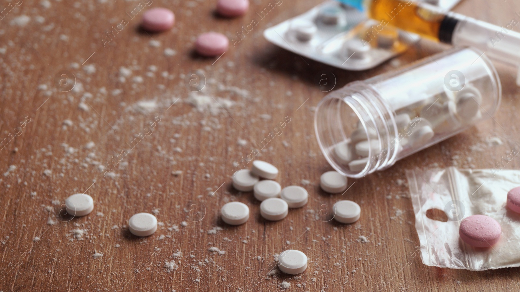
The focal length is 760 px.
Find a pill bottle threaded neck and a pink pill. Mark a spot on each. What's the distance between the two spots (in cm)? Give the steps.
Pill bottle threaded neck: pixel (355, 128), depth ≈ 21.7 cm
Pink pill: pixel (480, 231), depth ≈ 18.2 cm
Offset in the image plane ≈ 3.6 cm
Depth offset = 21.7 - 18.2 = 3.5 cm
Straight-line distance = sqrt(offset in the image plane^2 + depth offset^2) = sqrt(3.6^2 + 3.5^2) = 5.0 cm
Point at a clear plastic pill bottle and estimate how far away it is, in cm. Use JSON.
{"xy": [405, 110], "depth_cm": 20.2}
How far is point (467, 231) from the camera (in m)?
0.183
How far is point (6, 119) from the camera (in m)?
0.224
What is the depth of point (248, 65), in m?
0.246
